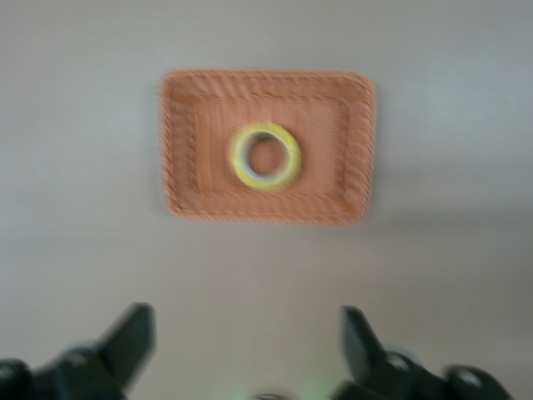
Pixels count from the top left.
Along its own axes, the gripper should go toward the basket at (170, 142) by 6.2 inches left and 5.2 inches up.
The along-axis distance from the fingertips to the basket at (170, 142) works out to 15.4 inches.
